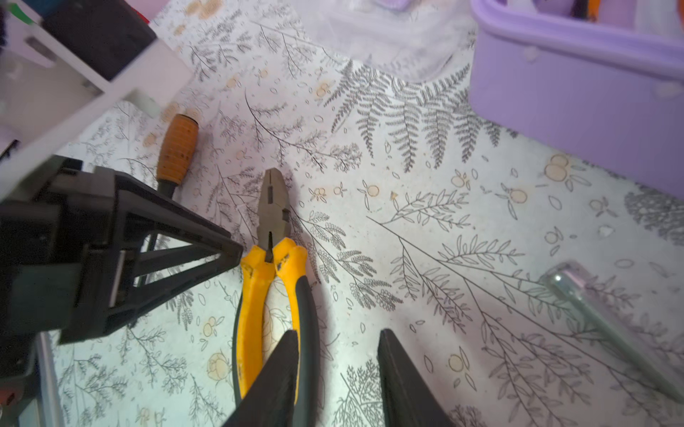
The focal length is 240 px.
Depth to the silver socket-ended rod at 610,326, please. -> roughly 113 millimeters
what depth is the point at 273,378 at -> roughly 69 millimeters
How far off is the point at 611,281 from whoever took this picture? -> roughly 120 millimeters
How far back from the lens is the point at 480,309? -> roughly 133 millimeters
Find the depth of the point at 139,173. -> roughly 271 millimeters
Looking at this photo, is the point at 302,121 or the point at 330,279 farther from where the picture was taken? -> the point at 302,121
